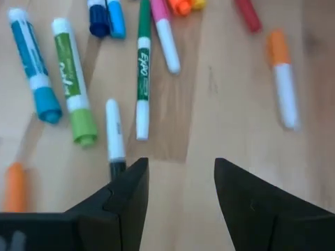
- For the log: distance between the green cap at 83,126 and the orange cap at 278,49? (Unit: mm) Number only.
= 165
- How distant is pixel 236,175 from pixel 305,235? (Unit: mm) Number only.
= 36
- depth of the orange cap at 278,49
(Unit: mm) Number only.
= 184
- Which lies at the greater depth: the green cap at 83,126 or pixel 236,175?
= green cap at 83,126
